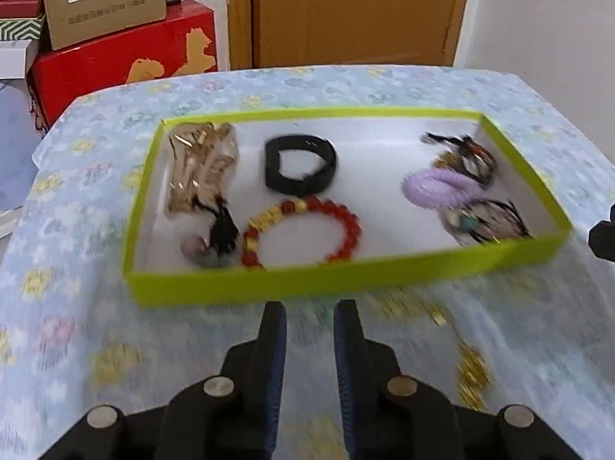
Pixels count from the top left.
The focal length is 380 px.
farther from camera (the shallow lime-green cardboard tray at x=238, y=283 vs the black wristband at x=276, y=182): black wristband
the black wristband at x=276, y=182 real width (cm): 4.9
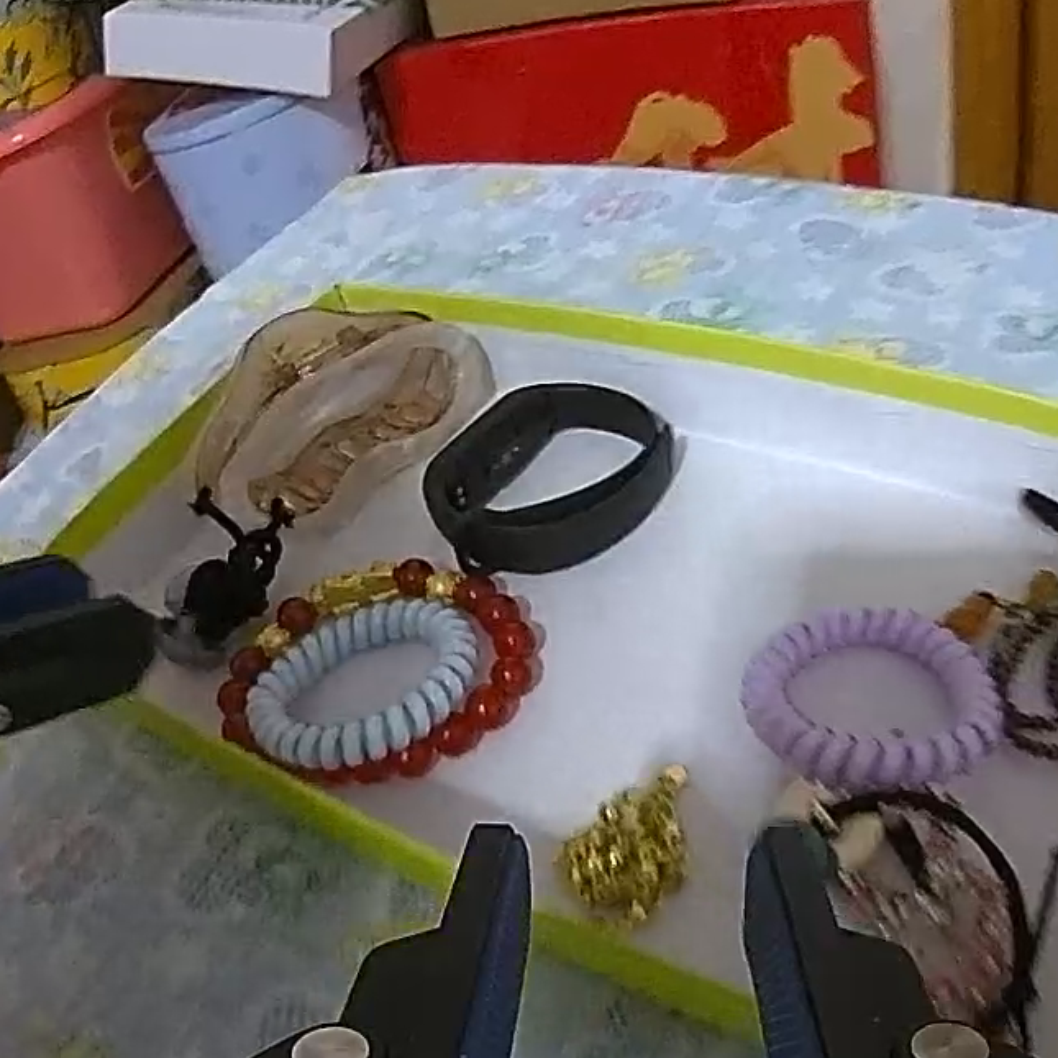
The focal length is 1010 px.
farther from camera (the pink bin at x=58, y=227 vs the gold charm at x=622, y=863): pink bin
the gold charm at x=622, y=863 real width (cm): 2.5
